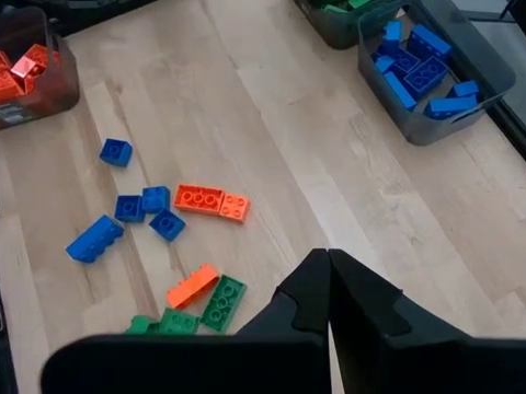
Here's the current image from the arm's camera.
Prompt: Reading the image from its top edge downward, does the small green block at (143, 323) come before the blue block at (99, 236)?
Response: no

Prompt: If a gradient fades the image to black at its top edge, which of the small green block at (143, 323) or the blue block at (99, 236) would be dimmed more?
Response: the blue block

